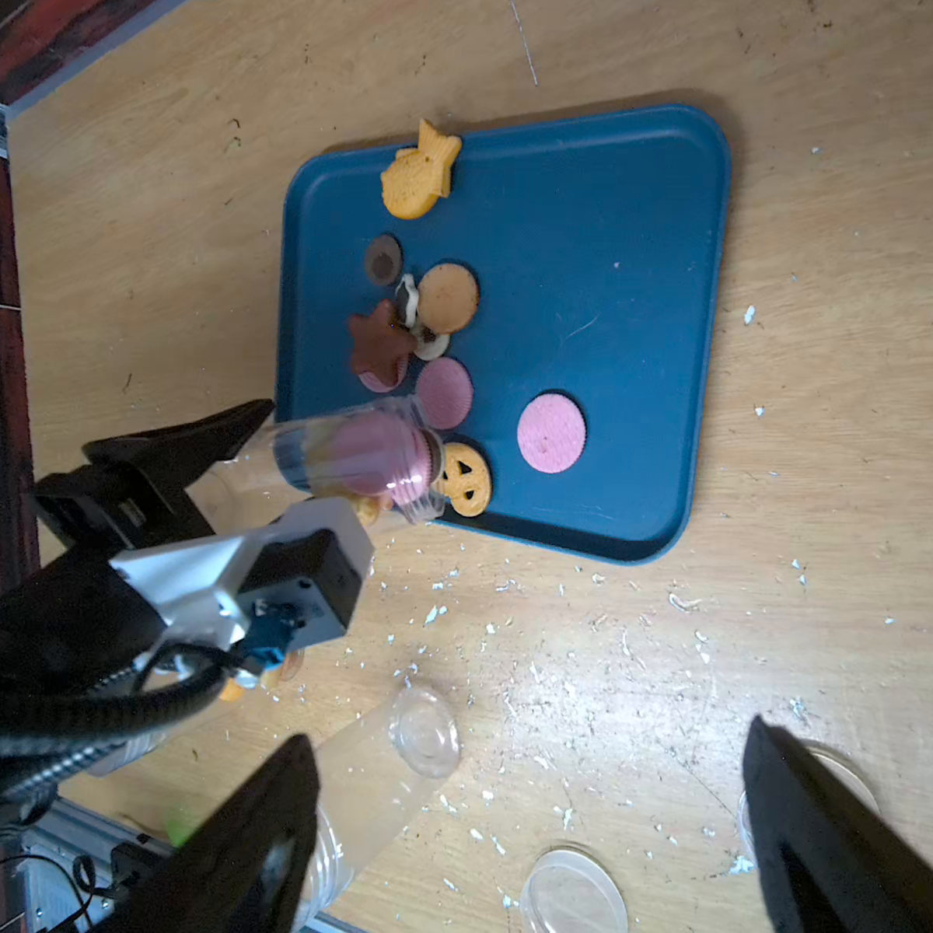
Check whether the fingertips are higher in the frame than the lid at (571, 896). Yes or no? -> Yes.
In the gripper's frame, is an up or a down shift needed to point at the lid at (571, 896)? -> To aim directly at the lid at (571, 896), the end effector must shift, in its own frame, down.
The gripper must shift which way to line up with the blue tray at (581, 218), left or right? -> Right!
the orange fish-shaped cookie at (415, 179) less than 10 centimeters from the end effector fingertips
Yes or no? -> no
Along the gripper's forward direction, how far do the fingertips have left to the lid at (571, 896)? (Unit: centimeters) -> 11.3 centimeters along the approach axis.
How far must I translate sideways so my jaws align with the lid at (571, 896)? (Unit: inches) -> For the lid at (571, 896): 1.0 inches to the right.
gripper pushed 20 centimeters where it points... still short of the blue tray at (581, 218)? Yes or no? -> yes
